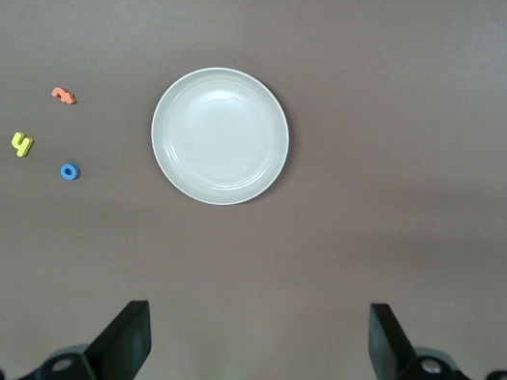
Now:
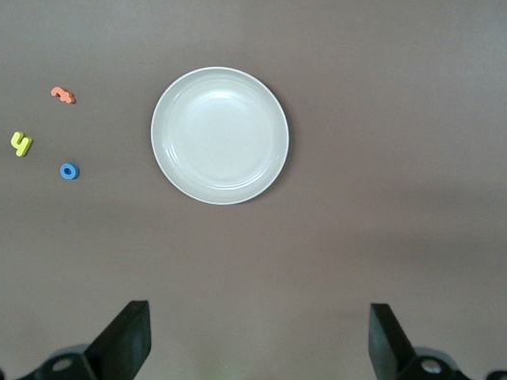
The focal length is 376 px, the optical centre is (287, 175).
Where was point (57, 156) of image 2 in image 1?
[58, 156]
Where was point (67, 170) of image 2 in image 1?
[67, 171]
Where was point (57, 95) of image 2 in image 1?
[58, 95]
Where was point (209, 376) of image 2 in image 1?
[209, 376]
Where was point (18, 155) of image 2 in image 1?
[19, 155]
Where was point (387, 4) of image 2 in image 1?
[387, 5]
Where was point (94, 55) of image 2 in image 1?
[95, 56]
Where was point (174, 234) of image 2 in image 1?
[174, 234]
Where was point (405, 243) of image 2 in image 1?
[405, 243]
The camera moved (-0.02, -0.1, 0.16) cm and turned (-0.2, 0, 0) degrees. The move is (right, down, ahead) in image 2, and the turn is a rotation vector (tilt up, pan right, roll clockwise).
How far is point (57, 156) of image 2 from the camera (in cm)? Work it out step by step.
In image 1: (58, 156)
Lens distortion: small
Without the rotation = (58, 156) rotated by (0.2, 0, 0) degrees = (58, 155)
Shift in x = 58 - 57 = 1 px, too small to triangulate
Estimated depth: about 57.9 cm
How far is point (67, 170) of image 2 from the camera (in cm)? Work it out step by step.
In image 1: (67, 171)
Lens distortion: small
Without the rotation = (67, 171) rotated by (0.2, 0, 0) degrees = (67, 170)
Shift in x = 67 - 67 = 0 px, too small to triangulate
Estimated depth: about 58.1 cm
